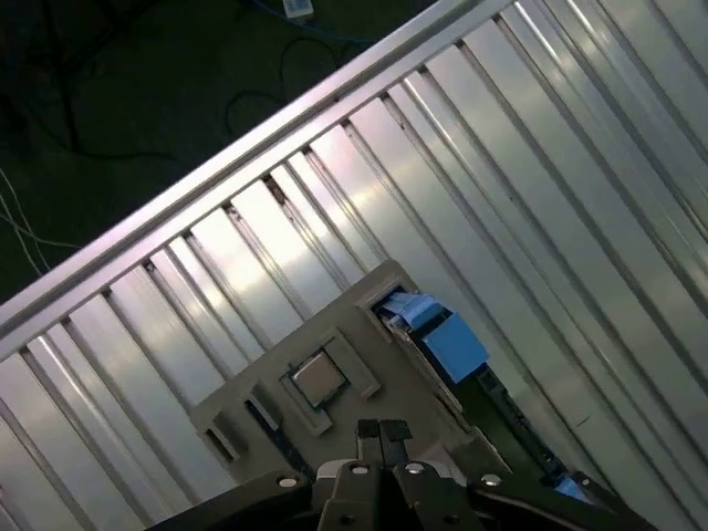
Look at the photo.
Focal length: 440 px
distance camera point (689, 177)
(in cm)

37.7 cm

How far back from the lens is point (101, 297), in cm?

35.3 cm

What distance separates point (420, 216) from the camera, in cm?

36.7 cm

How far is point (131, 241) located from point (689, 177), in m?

0.477 m

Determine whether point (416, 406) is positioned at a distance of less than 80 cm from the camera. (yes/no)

yes

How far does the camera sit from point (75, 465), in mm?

348 mm

